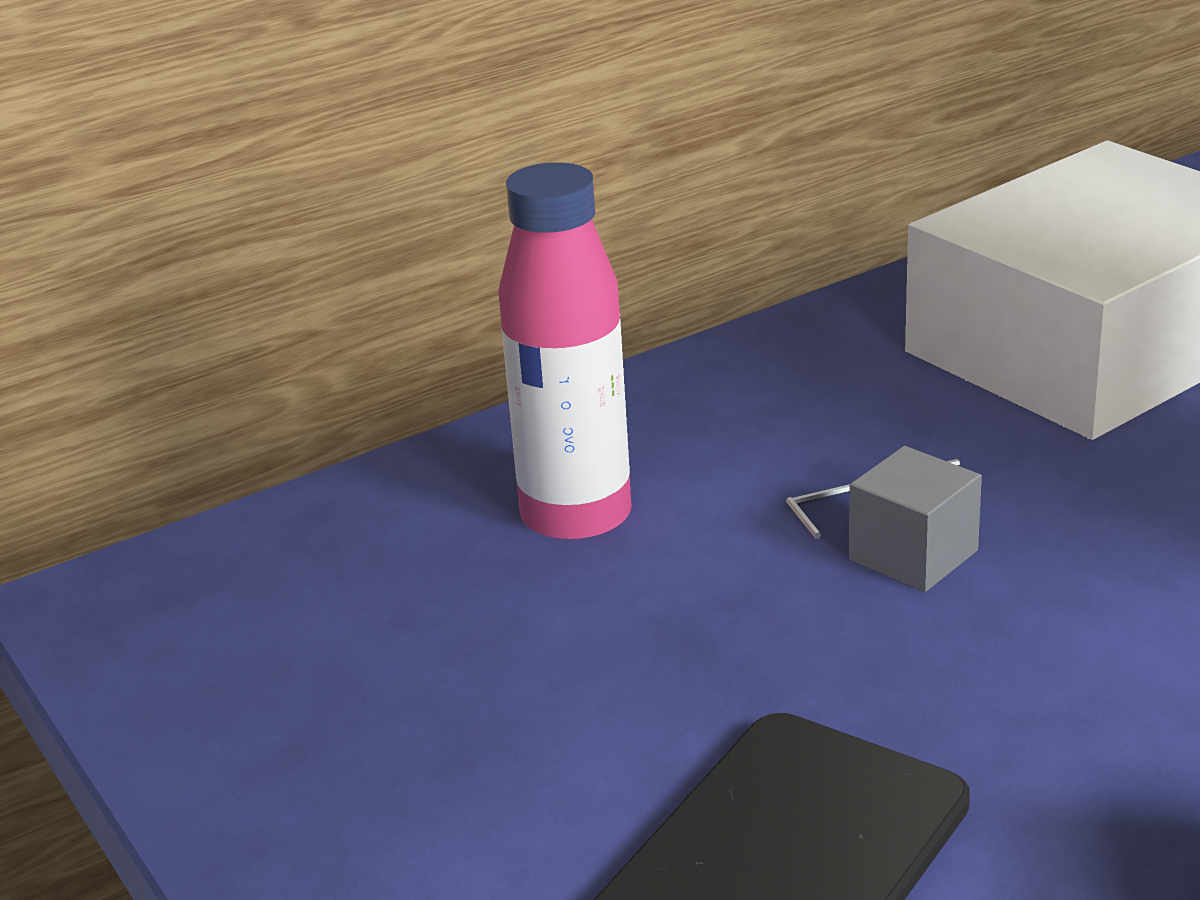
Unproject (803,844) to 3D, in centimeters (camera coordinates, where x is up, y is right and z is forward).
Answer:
(-11.4, 5.9, 55.8)

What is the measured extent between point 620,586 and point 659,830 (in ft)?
0.448

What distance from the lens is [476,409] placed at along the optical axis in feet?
3.981

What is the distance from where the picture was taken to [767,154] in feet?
4.127

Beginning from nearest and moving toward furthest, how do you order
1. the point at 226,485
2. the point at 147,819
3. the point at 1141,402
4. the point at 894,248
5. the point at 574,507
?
the point at 147,819, the point at 574,507, the point at 1141,402, the point at 226,485, the point at 894,248

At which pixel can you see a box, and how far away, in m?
(1066, 288), 0.733 m

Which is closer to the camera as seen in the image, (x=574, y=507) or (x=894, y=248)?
(x=574, y=507)

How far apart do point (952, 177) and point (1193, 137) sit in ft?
0.813

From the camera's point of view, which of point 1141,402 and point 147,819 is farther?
point 1141,402

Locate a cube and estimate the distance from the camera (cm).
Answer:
[914, 517], 66.1 cm

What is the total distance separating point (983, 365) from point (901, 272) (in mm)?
114

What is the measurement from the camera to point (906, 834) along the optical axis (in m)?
0.559

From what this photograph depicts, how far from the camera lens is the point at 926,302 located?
79.9 cm

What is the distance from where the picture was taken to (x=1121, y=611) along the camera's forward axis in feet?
2.157

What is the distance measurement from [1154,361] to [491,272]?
1.677ft

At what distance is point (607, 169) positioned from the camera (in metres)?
1.192

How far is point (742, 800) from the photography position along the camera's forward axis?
575 millimetres

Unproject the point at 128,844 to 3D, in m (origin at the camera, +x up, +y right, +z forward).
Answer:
(-0.120, -0.143, 0.588)

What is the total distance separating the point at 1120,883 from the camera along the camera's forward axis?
54.8 cm
